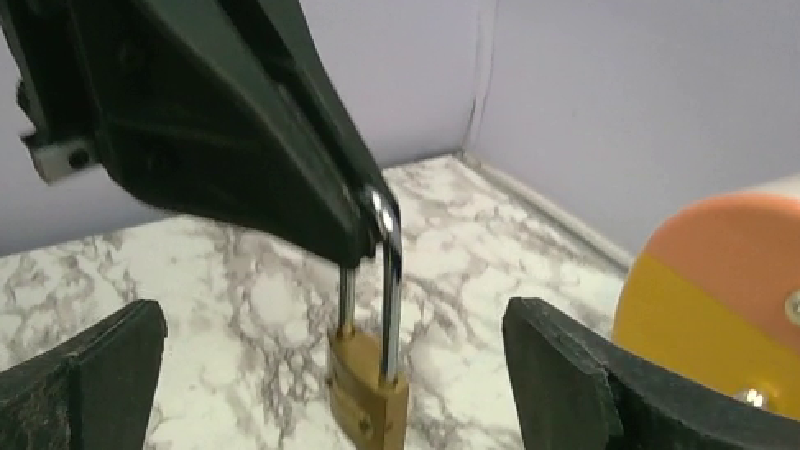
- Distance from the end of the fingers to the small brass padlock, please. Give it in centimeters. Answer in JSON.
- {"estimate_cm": 2.3}
